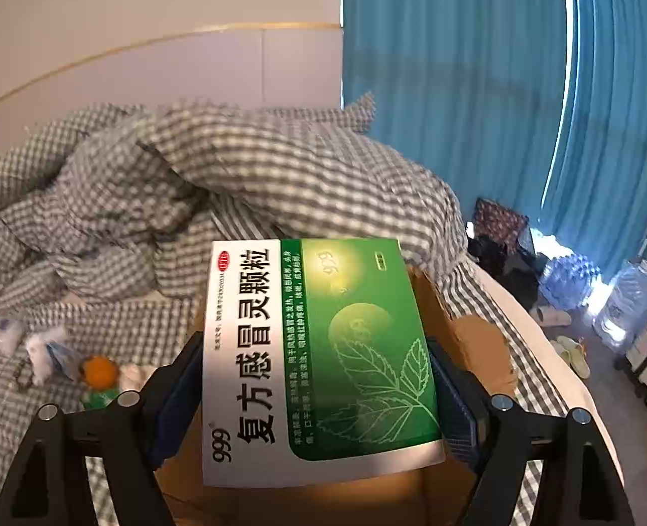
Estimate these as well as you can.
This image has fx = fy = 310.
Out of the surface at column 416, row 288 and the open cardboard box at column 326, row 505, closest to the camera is the open cardboard box at column 326, row 505.
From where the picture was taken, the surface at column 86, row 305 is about 50 centimetres away.
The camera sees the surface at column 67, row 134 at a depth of 44 centimetres.
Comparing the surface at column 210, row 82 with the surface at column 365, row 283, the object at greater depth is the surface at column 210, row 82.
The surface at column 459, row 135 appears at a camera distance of 150 centimetres.
